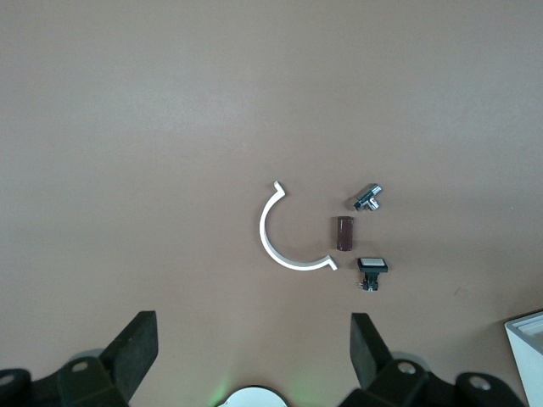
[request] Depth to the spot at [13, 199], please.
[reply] approx. 654 mm
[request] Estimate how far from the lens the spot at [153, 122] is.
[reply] approx. 609 mm
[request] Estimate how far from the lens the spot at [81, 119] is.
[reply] approx. 615 mm
